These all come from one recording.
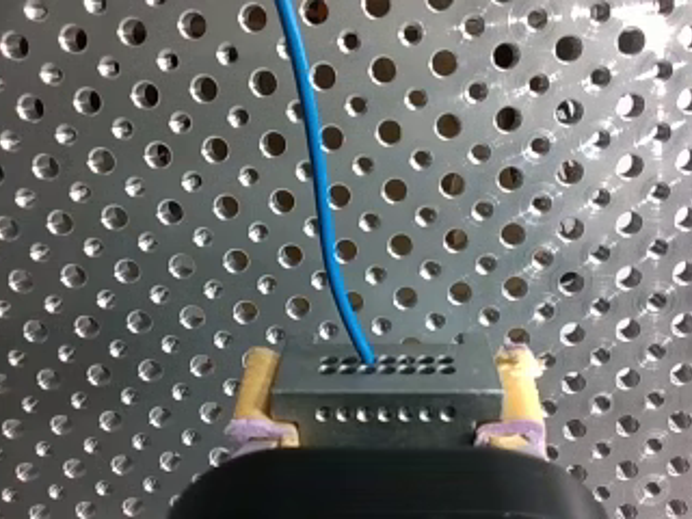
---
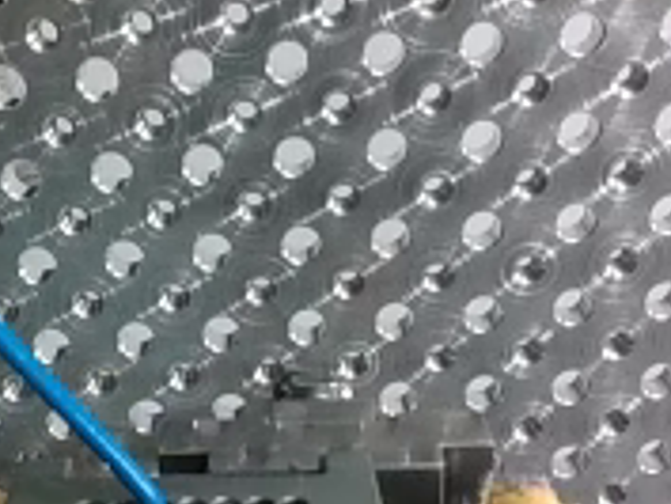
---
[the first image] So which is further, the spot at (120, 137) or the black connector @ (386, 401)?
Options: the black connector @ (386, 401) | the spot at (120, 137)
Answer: the spot at (120, 137)
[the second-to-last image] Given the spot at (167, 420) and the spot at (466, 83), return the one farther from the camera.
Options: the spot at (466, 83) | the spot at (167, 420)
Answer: the spot at (167, 420)
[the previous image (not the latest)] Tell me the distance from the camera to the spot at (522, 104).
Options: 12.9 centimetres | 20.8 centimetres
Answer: 20.8 centimetres
